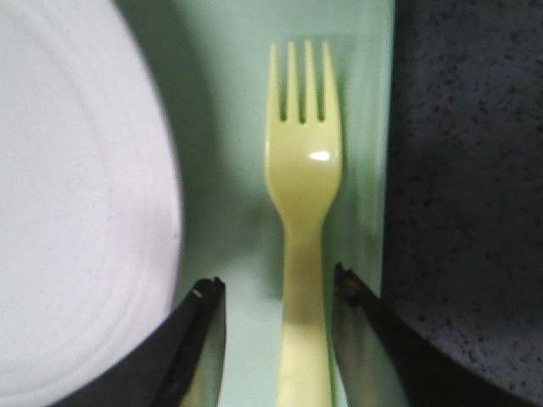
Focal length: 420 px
Lining up the fingers on the pale yellow fork means moving them 0.8 centimetres right and 3.2 centimetres up.
Ignoring sideways offset, the pale yellow fork is ahead of the fingertips along the gripper's pointing direction by 3.3 centimetres.
